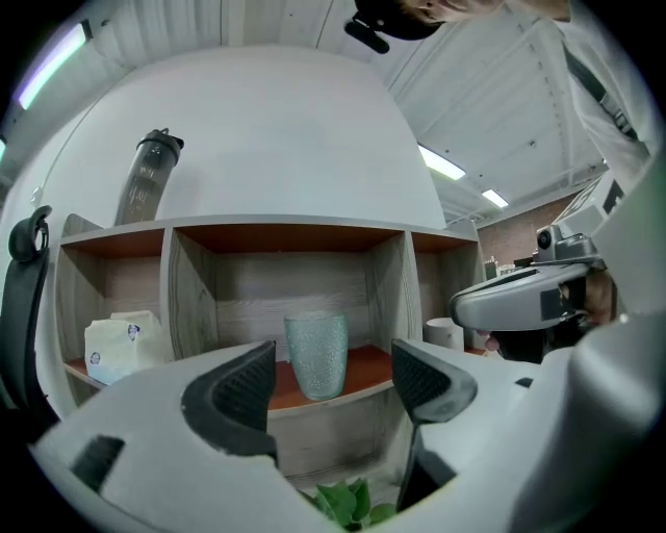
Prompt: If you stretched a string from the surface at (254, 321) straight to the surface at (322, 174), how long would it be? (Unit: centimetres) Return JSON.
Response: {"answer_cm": 34.5}

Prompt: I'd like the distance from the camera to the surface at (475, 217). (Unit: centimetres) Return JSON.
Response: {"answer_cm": 335.5}

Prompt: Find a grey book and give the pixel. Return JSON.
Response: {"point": null}

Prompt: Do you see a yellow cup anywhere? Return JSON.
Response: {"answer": false}

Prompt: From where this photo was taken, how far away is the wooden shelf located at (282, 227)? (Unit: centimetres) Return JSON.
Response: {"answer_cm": 17.4}

